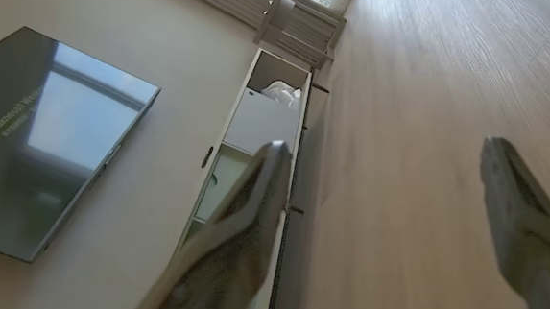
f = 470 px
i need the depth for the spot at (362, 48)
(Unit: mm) about 2402 millimetres
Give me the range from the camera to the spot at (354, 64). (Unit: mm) about 2388 millimetres
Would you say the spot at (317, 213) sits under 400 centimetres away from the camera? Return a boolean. true
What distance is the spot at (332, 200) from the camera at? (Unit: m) about 1.863 metres
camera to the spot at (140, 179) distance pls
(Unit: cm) about 227.9 centimetres
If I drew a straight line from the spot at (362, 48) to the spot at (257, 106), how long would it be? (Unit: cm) about 61.9 centimetres
